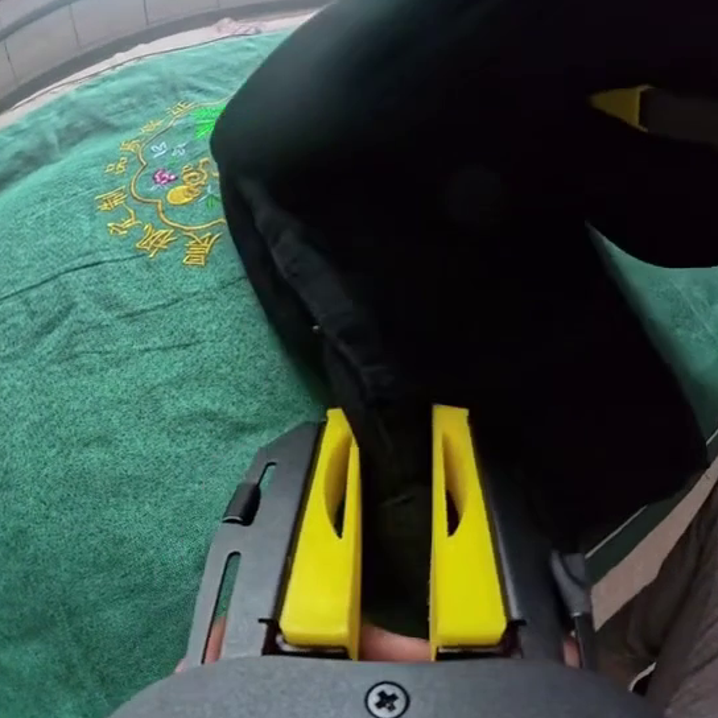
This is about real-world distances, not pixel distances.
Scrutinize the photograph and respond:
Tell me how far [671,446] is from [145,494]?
305mm

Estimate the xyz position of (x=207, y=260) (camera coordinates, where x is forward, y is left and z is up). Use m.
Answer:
(0.240, 0.102, 0.068)

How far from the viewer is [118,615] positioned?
127 millimetres

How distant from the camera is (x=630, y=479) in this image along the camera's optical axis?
6.64 inches

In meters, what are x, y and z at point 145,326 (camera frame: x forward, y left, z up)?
(0.211, 0.131, 0.023)

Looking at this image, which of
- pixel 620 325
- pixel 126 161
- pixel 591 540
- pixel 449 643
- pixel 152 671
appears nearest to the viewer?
pixel 449 643

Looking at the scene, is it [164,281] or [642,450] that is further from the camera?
[164,281]

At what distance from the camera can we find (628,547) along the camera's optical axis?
16.0cm

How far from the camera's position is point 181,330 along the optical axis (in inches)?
8.31

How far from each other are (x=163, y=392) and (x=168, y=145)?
0.26 metres

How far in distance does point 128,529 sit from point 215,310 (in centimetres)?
13.3

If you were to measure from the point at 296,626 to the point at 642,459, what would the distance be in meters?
0.21

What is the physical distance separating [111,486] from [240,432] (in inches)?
2.94

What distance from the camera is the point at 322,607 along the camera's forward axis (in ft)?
0.20

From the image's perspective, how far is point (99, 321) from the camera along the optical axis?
20.8cm

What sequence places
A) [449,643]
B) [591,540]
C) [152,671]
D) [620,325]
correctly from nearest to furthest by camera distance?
[449,643] < [152,671] < [591,540] < [620,325]

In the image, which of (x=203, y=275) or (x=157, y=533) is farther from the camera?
(x=203, y=275)

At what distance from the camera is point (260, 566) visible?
6.8 cm

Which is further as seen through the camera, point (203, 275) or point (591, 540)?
point (203, 275)

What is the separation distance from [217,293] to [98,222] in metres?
0.14

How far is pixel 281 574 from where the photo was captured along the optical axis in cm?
6.7

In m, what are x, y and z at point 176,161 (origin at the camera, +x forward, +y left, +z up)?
(0.292, 0.164, 0.179)

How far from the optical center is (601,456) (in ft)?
0.57
